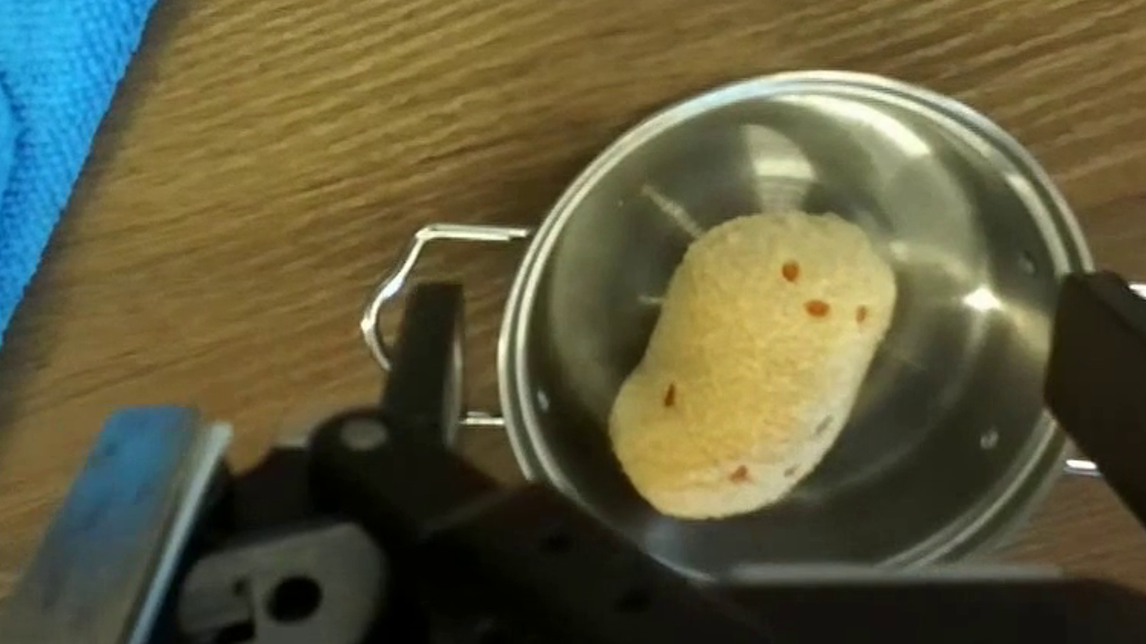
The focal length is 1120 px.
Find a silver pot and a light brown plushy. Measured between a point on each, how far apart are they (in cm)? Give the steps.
Silver pot: at (839, 143), depth ≈ 19.9 cm
Light brown plushy: at (730, 410), depth ≈ 19.2 cm
Gap in the image plane ≈ 5.1 cm
Depth gap = 19.9 - 19.2 = 0.7 cm
Straight-line distance = sqrt(gap in the image plane^2 + depth gap^2) = sqrt(5.1^2 + 0.7^2) = 5.1 cm
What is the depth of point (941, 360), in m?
0.209
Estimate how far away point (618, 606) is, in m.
0.083
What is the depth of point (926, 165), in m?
0.196
